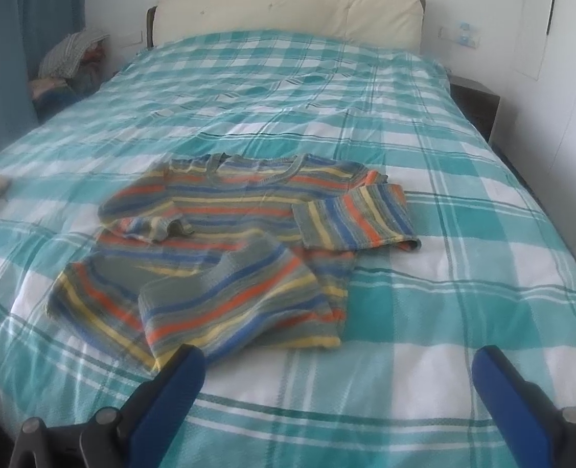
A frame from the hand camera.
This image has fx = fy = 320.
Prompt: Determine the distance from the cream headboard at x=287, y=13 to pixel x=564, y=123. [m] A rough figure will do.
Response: About 1.5 m.

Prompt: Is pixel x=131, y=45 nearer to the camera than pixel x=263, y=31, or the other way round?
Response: Pixel x=263, y=31.

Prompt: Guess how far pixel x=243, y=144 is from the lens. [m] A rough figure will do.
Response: About 0.6 m.

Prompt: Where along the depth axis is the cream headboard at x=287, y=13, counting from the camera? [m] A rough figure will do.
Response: About 1.4 m.

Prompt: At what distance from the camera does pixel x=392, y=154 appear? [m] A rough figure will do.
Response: About 0.6 m.

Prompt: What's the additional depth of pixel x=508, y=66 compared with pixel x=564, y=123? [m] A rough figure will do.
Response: About 0.5 m.

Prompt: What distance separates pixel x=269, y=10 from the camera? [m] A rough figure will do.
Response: About 1.4 m.

